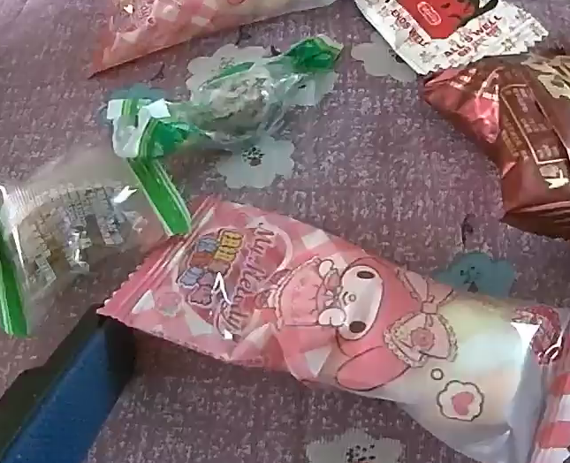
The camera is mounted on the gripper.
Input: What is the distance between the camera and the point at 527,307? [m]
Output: Its depth is about 0.101 m.
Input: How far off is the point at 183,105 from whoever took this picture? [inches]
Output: It's 4.9 in away.
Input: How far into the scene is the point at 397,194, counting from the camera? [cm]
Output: Estimated at 12.8 cm.
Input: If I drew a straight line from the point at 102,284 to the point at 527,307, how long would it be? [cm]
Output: They're about 9.6 cm apart.
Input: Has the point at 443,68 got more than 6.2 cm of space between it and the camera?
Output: Yes
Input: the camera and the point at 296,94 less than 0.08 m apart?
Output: No
